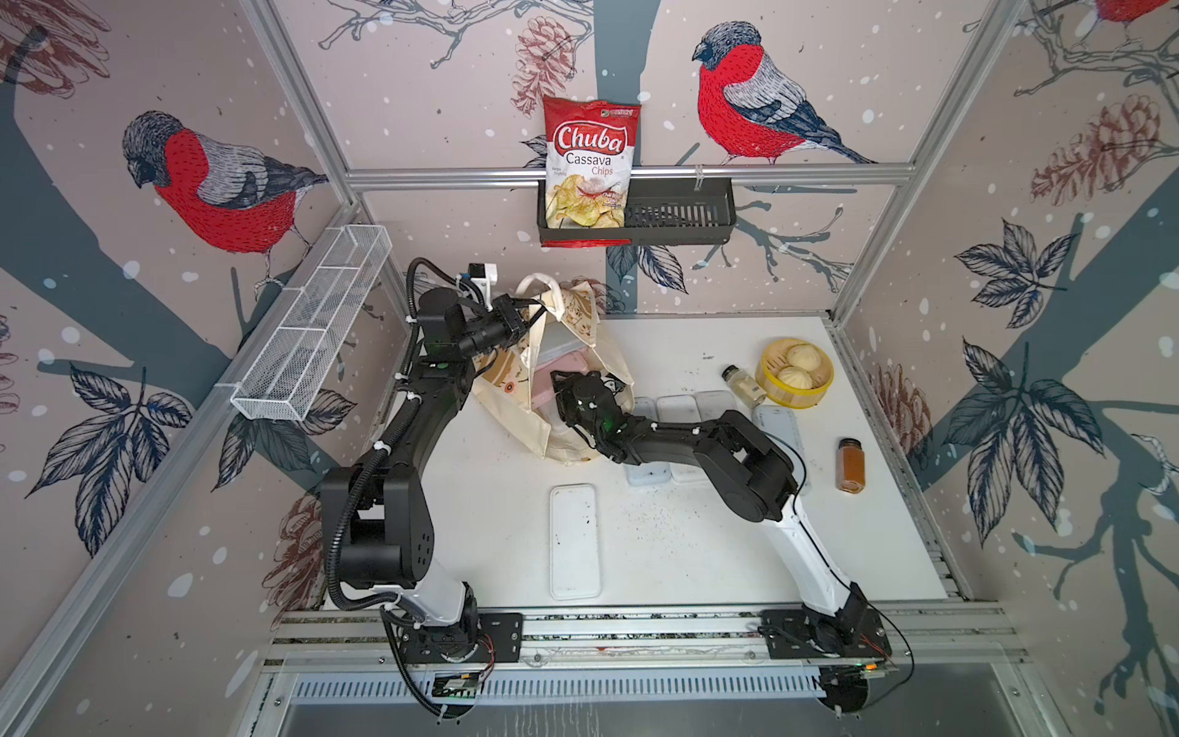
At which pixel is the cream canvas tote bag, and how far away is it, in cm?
(505, 376), 88.1 cm
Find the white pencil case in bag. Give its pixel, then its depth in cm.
(573, 507), 86.8 cm
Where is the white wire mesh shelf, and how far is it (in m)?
(341, 283), 0.871 m
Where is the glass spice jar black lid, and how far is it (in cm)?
(742, 385), 104.1 cm
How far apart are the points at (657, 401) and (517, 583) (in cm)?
47.0
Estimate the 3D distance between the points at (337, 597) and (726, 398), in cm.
83.8
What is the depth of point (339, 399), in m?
0.957
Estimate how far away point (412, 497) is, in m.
0.456
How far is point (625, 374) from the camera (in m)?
0.903
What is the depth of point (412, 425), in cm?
53.5
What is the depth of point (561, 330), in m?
0.802
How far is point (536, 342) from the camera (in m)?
0.790
